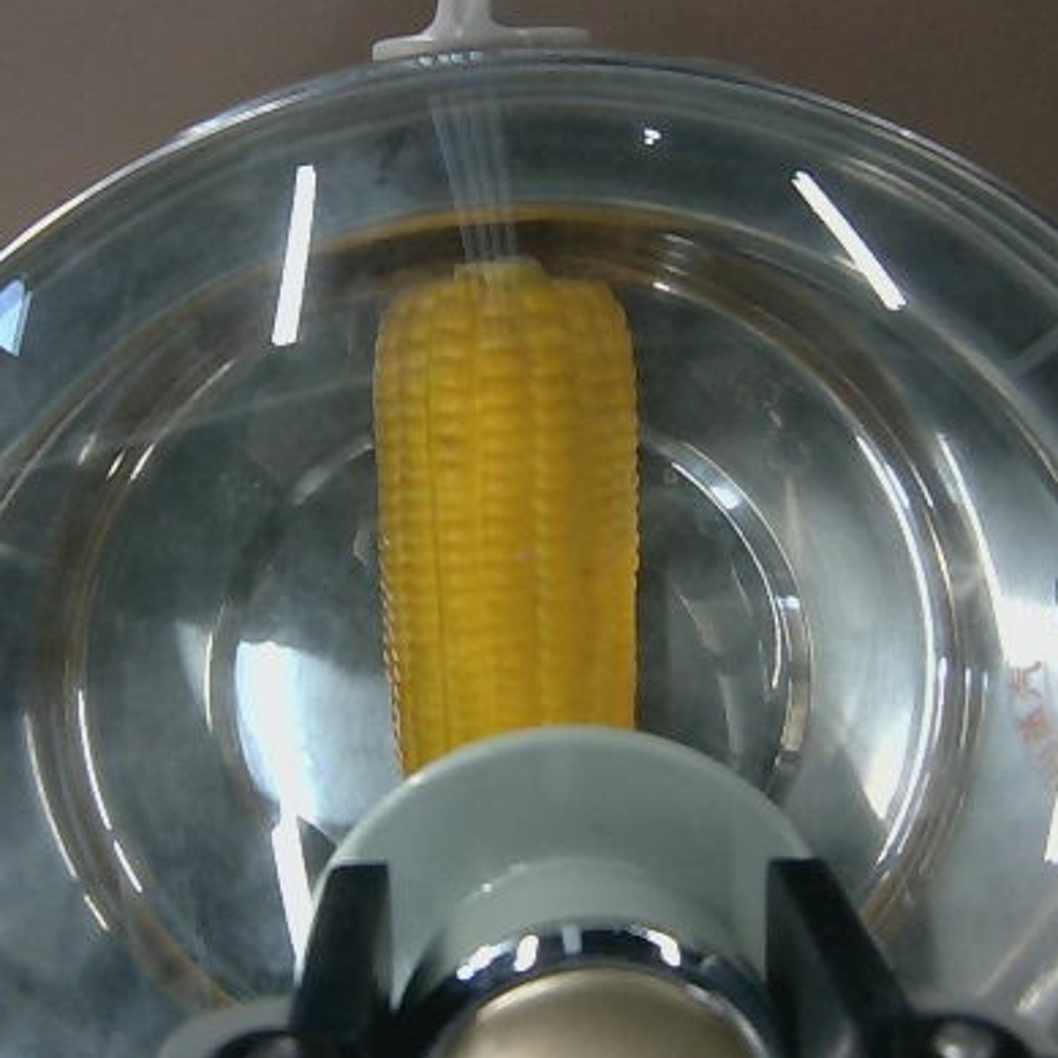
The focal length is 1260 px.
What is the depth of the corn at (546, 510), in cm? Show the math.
Real span ≈ 4.8 cm
Edge pixels: (382, 518), (637, 507)
Span in the image = √((637 − 382)² + (518 − 507)²) = 255 px
Depth = focal length × real span ÷ span in the image = 1260 × 4.8 ÷ 255 = 23.7 cm
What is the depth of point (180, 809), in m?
0.27
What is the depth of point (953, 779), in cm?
25.9
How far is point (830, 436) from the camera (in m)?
0.26
